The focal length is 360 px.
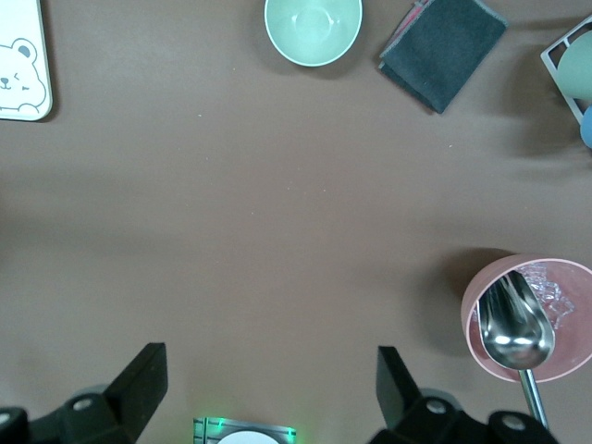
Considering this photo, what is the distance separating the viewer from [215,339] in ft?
2.069

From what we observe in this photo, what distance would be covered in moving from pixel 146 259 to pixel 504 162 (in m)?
0.583

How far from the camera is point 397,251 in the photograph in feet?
1.880

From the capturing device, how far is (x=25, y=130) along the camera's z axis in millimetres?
542

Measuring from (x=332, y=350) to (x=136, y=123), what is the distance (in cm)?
48.9

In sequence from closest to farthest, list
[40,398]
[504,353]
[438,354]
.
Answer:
[504,353] → [438,354] → [40,398]

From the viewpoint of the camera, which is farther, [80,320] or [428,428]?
[80,320]

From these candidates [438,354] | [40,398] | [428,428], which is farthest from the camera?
[40,398]

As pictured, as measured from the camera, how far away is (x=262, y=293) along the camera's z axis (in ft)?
1.978

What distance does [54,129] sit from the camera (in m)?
0.540

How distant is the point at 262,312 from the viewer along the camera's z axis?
24.11 inches

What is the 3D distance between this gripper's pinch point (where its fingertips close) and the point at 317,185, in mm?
405

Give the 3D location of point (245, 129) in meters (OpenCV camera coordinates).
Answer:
(-0.078, -0.140, 0.529)

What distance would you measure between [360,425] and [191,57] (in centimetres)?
69.2

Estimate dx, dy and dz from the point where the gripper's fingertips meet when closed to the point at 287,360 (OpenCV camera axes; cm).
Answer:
(-0.9, 18.4, 47.3)

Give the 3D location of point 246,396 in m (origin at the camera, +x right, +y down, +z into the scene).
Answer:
(-0.096, 0.321, 0.662)

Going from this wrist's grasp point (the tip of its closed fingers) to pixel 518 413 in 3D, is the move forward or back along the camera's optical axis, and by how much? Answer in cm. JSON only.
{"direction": "back", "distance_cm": 6.5}

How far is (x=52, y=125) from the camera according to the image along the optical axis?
0.538 m

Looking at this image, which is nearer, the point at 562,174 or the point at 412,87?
the point at 412,87

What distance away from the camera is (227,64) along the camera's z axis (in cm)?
50.6

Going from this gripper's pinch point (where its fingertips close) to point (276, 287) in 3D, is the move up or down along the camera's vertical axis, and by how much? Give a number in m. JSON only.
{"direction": "down", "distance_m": 0.047}

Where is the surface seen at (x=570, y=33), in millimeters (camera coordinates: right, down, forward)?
(362, -252, 473)

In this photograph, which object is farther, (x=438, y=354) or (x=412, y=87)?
(x=438, y=354)

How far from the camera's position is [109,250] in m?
0.591

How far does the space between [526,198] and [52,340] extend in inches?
33.11

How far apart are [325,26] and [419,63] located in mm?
136

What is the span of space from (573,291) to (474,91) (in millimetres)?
333
